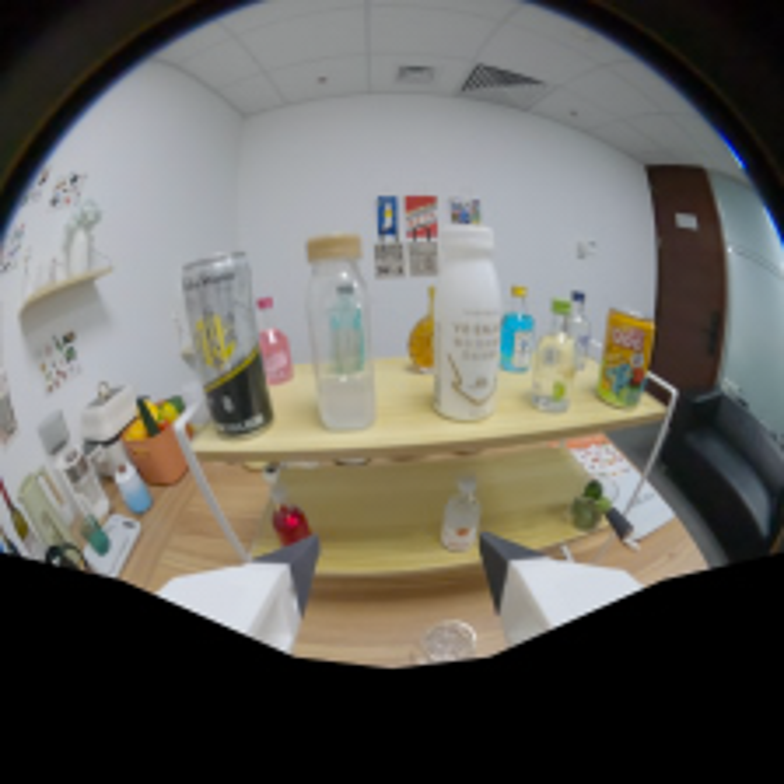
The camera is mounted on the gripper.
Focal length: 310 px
estimated 3D distance, the counter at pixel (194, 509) to the wooden shelf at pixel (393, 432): 605 mm.
the white bottle span across: 46 mm.
the white bottle at pixel (467, 323) → the can at pixel (225, 344) length: 173 mm.
